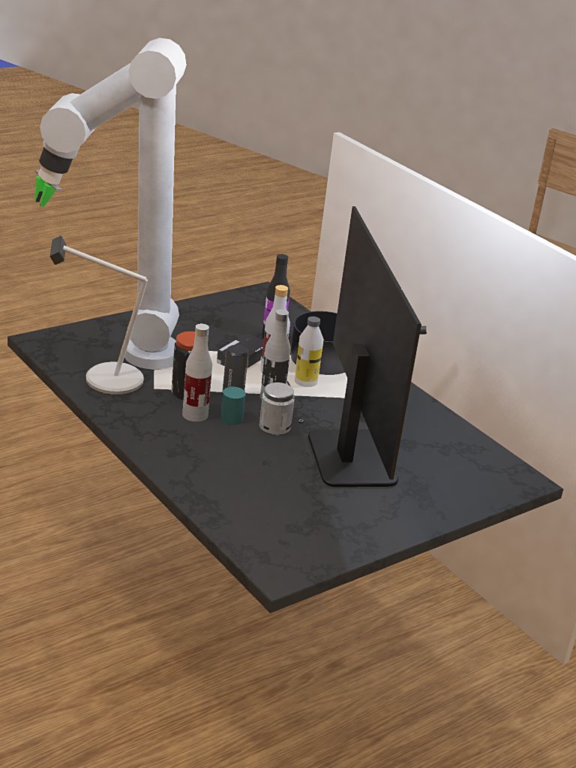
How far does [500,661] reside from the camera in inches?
122.80

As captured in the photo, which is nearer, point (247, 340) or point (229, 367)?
point (229, 367)

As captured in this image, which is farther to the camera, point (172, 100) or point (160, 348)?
point (160, 348)

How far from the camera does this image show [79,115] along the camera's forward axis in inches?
107.64

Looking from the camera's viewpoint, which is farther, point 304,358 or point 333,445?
point 304,358

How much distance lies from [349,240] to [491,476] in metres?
0.621

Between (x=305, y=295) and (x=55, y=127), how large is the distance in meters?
2.197

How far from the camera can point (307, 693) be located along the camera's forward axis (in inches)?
115.99

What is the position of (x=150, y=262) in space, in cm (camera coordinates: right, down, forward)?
(-32.5, -28.8, 288.8)

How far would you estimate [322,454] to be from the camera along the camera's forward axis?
8.986 ft

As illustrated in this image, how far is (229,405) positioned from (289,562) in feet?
1.684

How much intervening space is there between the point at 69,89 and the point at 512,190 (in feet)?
8.939

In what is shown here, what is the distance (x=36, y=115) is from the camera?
638.6 cm

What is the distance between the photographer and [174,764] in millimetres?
2712

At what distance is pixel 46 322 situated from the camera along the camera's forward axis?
14.543 ft

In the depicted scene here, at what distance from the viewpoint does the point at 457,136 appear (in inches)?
217.02

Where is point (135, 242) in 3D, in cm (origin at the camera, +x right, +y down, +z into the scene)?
(-63.9, -59.2, 512.1)

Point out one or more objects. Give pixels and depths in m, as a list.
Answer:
- cylinder (232, 406): 2.798 m
- bottle (309, 354): 2.965 m
